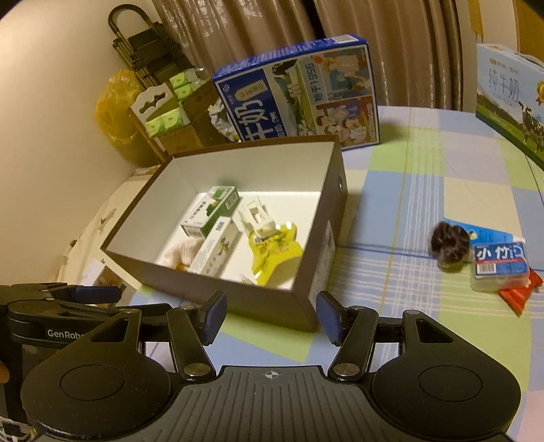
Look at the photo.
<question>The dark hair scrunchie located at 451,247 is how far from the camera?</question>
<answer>10.6 inches</answer>
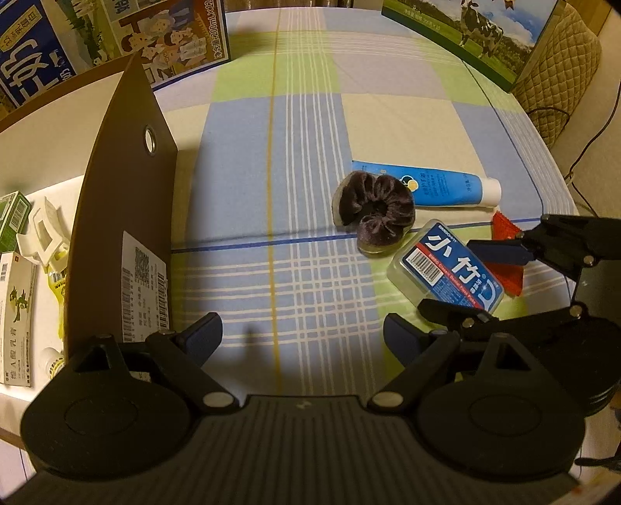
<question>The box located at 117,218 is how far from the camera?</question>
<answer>5.2 inches</answer>
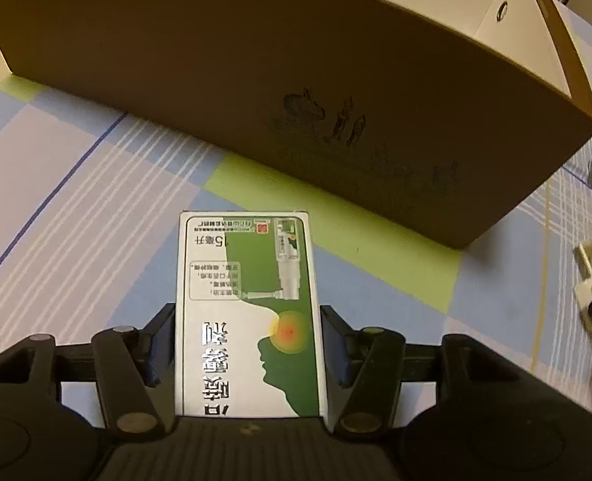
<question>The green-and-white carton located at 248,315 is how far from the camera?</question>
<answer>5.4 inches</answer>
